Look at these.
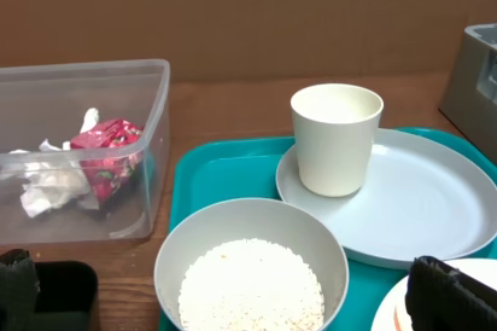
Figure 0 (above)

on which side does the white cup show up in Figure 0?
Right
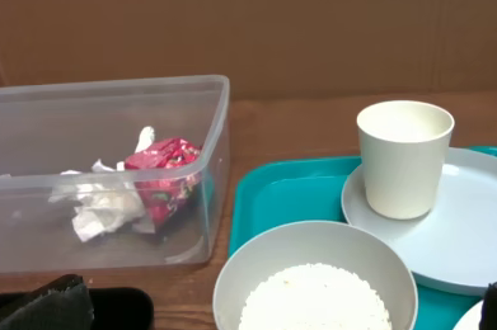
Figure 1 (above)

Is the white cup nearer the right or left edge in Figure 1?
Right
